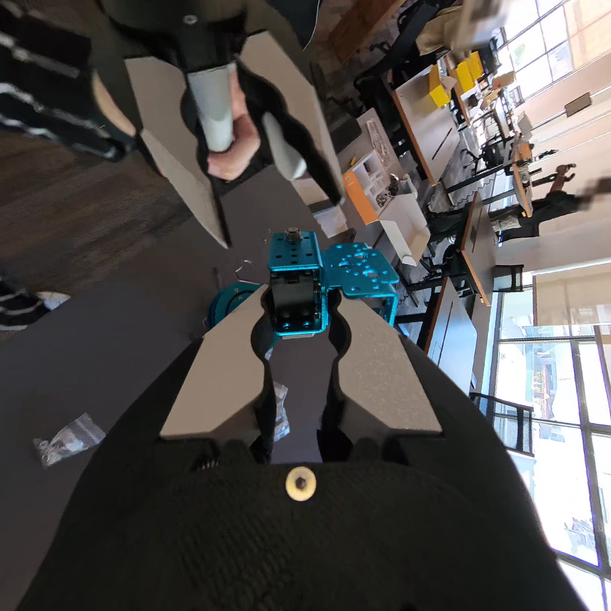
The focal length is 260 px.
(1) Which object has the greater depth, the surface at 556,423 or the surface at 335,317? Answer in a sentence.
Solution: That's the surface at 556,423.
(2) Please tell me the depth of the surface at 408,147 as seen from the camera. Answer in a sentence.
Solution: The depth is 2.06 m.
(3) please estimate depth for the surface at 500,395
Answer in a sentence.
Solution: The camera is 3.46 m from the surface at 500,395.
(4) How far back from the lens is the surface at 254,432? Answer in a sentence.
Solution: The camera is 0.07 m from the surface at 254,432.
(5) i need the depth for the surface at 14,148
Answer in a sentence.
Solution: I'd estimate 1.05 m.
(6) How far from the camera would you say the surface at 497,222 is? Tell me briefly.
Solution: Around 3.60 m.
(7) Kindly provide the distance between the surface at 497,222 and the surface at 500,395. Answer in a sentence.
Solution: The distance is about 2.39 m.
